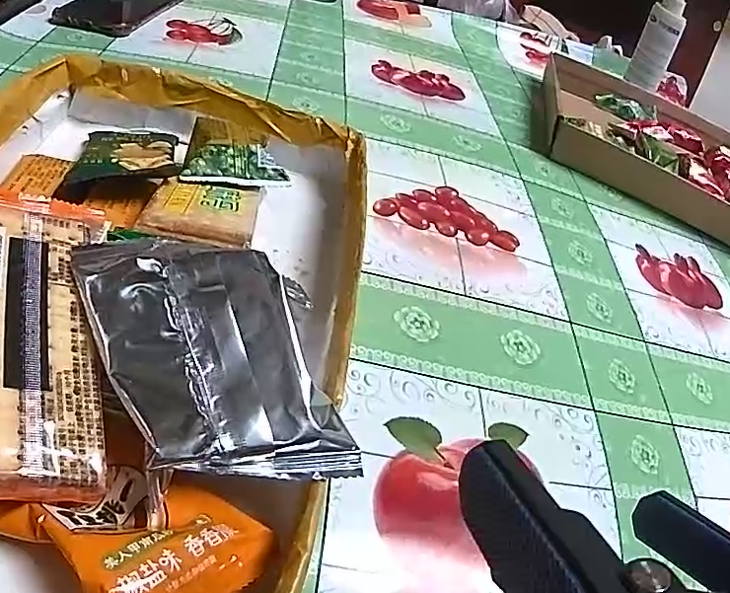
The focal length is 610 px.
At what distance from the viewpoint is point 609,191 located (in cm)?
48.0

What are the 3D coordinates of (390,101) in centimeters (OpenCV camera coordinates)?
(2.5, -15.5, 47.6)

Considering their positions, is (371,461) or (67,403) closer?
(67,403)

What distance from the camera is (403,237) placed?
0.343m

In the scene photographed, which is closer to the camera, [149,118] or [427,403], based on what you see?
[427,403]

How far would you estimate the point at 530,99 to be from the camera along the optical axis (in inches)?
22.91

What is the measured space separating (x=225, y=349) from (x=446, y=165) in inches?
11.00

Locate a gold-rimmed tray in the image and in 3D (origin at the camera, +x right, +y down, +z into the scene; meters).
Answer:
[336,314], at (-0.012, 0.007, 0.251)

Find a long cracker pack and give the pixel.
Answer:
(21, 353)

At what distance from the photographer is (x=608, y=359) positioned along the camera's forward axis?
0.324 metres

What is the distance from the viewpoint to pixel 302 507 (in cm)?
18.0

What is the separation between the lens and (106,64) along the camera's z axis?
12.13 inches

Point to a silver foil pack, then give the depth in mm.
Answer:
[213,358], 180 mm

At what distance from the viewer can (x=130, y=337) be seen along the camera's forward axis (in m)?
0.181

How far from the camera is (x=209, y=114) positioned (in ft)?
1.094

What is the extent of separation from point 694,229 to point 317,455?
0.456 m

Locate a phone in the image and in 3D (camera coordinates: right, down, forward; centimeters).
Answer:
(121, 3), at (-21.0, -27.1, 47.9)

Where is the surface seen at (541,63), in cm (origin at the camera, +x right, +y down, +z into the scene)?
(22.8, -27.4, 68.8)

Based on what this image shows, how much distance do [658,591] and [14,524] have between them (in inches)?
6.58

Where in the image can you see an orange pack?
(179, 575)

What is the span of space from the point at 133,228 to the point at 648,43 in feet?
2.142

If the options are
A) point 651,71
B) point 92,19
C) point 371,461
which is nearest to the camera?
point 371,461
